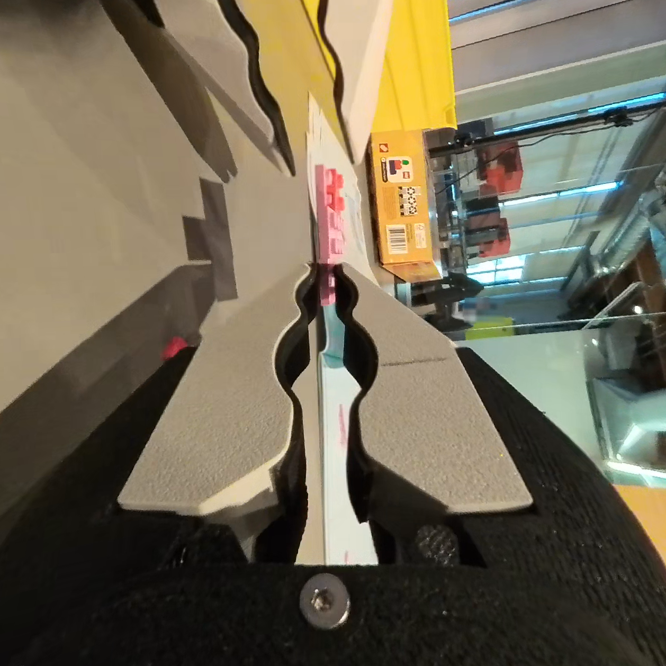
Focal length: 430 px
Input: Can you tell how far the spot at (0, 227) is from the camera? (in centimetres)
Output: About 9.0 centimetres.
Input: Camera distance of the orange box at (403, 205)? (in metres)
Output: About 0.474 metres.
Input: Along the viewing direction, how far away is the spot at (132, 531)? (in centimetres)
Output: About 6.3 centimetres.
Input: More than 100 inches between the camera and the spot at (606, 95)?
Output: Yes.
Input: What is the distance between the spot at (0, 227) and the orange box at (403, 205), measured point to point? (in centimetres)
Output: About 43.1 centimetres.
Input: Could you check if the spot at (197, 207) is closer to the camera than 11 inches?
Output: Yes.
